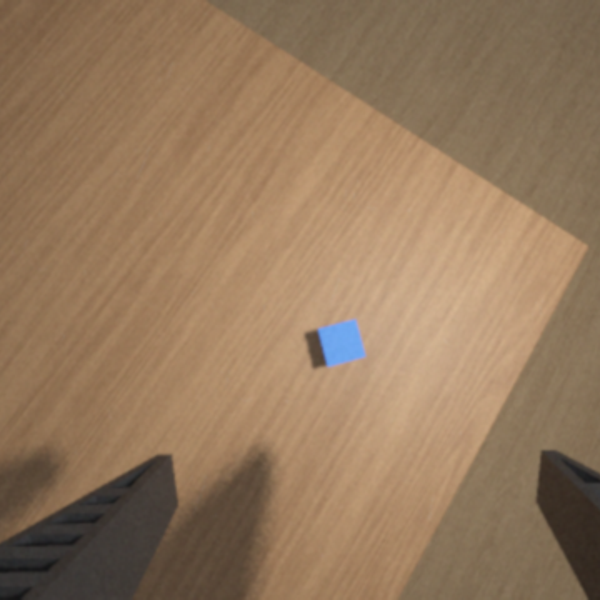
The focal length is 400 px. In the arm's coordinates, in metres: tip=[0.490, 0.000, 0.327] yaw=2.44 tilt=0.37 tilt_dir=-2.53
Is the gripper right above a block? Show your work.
Block: at (340, 342)
Where the gripper would land: (328, 395)
Offset right in the image ~ 0.010 m
Offset up in the image ~ 0.046 m
Image right, in the arm's axes = (cos(yaw), sin(yaw)) = (cos(2.44), sin(2.44)) = (-0.764, 0.645)
Image up, in the arm's axes = (-sin(yaw), cos(yaw)) = (-0.645, -0.764)
Move = offset right * image right + offset up * image up = 0.010 * (-0.764, 0.645) + 0.046 * (-0.645, -0.764) = (-0.037, -0.029) m
Target = tip + move = (0.490, 0.000) + (-0.037, -0.029) = (0.453, -0.029) m
Distance to move = sqrt((-0.037)**2 + (-0.029)**2) = 0.047 m
Lined up (within 0.02 m)? 0.047 >= 0.02, so no
